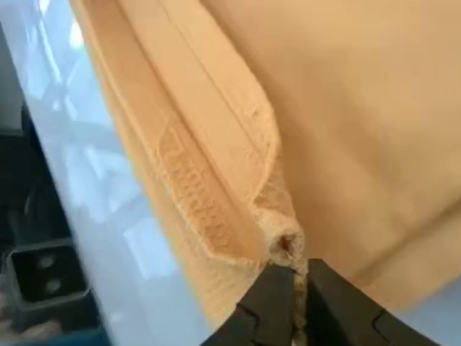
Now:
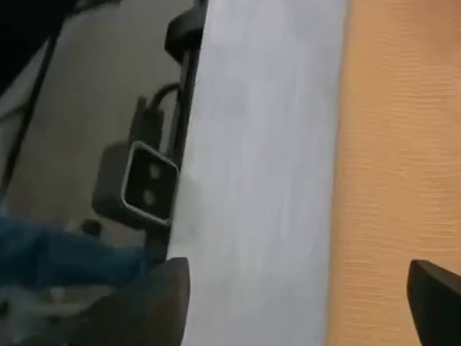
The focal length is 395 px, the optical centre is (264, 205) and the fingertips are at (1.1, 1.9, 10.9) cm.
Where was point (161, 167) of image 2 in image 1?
[53, 253]
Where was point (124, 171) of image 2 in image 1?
[12, 281]
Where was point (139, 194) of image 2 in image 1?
[41, 289]
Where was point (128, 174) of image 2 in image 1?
[16, 279]
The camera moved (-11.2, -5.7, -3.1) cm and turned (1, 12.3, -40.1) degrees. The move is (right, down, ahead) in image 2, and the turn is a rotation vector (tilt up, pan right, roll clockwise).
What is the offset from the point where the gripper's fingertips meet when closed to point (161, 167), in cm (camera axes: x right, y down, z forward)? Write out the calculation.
Same point in image 1: (53, 253)
Lens distortion: small
Without the rotation = (53, 253) rotated by (-1, -12.3, 40.1) degrees = (-45, 66)
Shift in x = -45 - 161 = -206 px
Pixels from centre = -45 - 264 = -309 px
Depth = (focal length × move right - pixels from centre × move ahead) / shift = (395 × (-11.2) - (-309) × (-3.1)) / (-206) = (-4424 - 957.9) / (-206) = -5381.9 / (-206) = 26.1 cm
Right of the camera = (x - centre x) × depth / focal length = (161 - 264) × 26.1 / 395 = -6.8 cm
Down from the camera = (y - centre y) × depth / focal length = (167 - 205) × 26.1 / 395 = -2.5 cm
Offset = (right, down, depth) - fingertips = (-6.8, -2.5, 26.1) - (1.1, 1.9, 10.9) = (-7.9, -4.4, 15.2) cm
Would the fingertips close on that exact spot? no
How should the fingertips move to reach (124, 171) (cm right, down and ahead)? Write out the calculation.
Same point in image 1: (12, 281)
Lens distortion: small
Without the rotation = (12, 281) rotated by (-1, -12.3, 40.1) degrees = (-112, 56)
Shift in x = -112 - 124 = -236 px
Pixels from centre = -112 - 264 = -376 px
Depth = (focal length × move right - pixels from centre × move ahead) / shift = (395 × (-11.2) - (-376) × (-3.1)) / (-236) = (-4424 - 1165.6) / (-236) = -5589.6 / (-236) = 23.7 cm
Right of the camera = (x - centre x) × depth / focal length = (124 - 264) × 23.7 / 395 = -8.4 cm
Down from the camera = (y - centre y) × depth / focal length = (171 - 205) × 23.7 / 395 = -2.0 cm
Offset = (right, down, depth) - fingertips = (-8.4, -2.0, 23.7) - (1.1, 1.9, 10.9) = (-9.5, -3.9, 12.8) cm
Would the fingertips close on that exact spot? no
